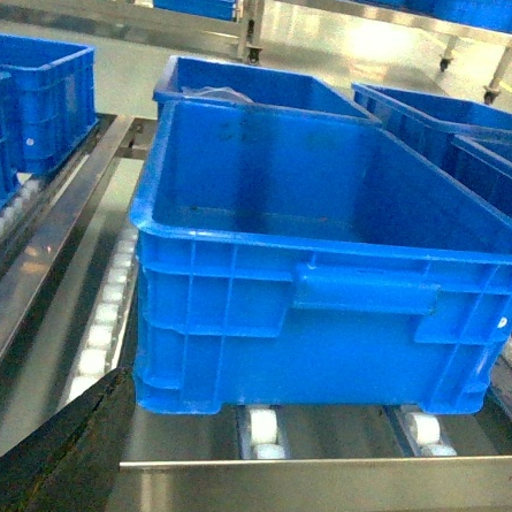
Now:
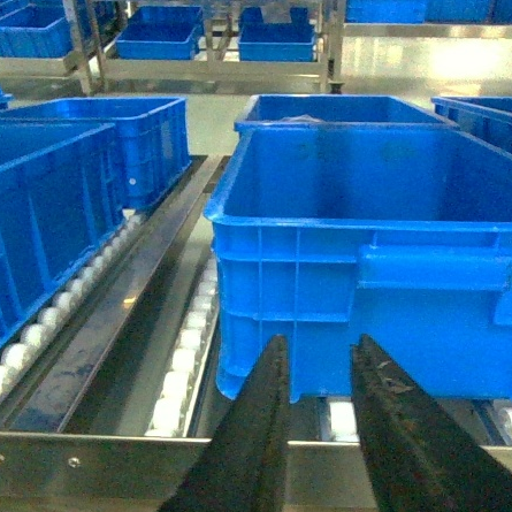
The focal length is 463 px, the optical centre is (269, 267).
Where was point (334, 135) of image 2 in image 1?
[260, 118]
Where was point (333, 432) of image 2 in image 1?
[253, 441]
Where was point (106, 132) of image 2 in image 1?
[0, 84]
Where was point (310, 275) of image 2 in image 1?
[242, 291]
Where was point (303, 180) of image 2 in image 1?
[224, 161]
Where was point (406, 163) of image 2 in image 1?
[329, 155]
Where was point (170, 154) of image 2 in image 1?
[75, 111]
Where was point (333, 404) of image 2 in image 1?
[253, 412]
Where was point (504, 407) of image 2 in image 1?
[411, 412]
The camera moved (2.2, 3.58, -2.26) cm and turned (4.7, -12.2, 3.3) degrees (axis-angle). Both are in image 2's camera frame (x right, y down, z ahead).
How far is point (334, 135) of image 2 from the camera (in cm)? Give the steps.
Match in image 1: (260, 118)
Lens distortion: small
Without the rotation = (260, 118) rotated by (-4.7, 12.2, -3.3) degrees = (351, 155)
Parallax in y = 155 − 135 = 20 px
Pixels from centre = 155 − 267 = -112 px
Depth = (focal length × move down − pixels from centre × move ahead) / parallax = (463 × 3.58 − (-112) × (-2.26)) / 20 = (1657.54 − 253.12) / 20 = 1404.42 / 20 = 70.2 cm
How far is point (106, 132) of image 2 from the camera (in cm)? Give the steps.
Match in image 1: (0, 84)
Lens distortion: small
Without the rotation = (0, 84) rotated by (-4.7, 12.2, -3.3) degrees = (116, 152)
Parallax in y = 152 − 132 = 20 px
Pixels from centre = 152 − 267 = -115 px
Depth = (focal length × move down − pixels from centre × move ahead) / parallax = (463 × 3.58 − (-115) × (-2.26)) / 20 = (1657.54 − 259.9) / 20 = 1397.64 / 20 = 69.9 cm
